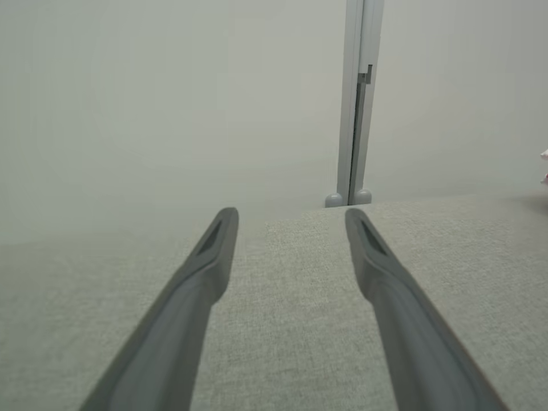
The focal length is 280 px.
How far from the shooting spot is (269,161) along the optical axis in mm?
560

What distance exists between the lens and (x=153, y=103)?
0.493 meters

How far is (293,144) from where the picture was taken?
0.549 m

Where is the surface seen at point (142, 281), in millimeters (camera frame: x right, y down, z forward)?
(-103, 61, 234)

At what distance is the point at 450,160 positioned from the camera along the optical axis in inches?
23.91

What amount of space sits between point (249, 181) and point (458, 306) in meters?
0.452

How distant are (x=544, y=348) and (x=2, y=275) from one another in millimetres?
418

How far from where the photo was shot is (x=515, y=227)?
0.810 ft

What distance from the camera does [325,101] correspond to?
1.690 feet

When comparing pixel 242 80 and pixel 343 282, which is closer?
pixel 343 282

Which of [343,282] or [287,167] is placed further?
[287,167]

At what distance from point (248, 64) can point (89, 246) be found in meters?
0.362

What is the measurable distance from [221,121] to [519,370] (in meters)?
0.505

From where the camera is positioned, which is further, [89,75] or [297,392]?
[89,75]

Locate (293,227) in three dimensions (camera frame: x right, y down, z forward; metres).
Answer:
(0.021, 0.023, 0.293)

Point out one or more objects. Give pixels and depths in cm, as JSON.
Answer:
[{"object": "grey post", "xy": [359, 103], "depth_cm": 53.7}]

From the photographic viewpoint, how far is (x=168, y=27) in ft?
1.451

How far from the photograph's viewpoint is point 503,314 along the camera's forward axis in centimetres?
16.3
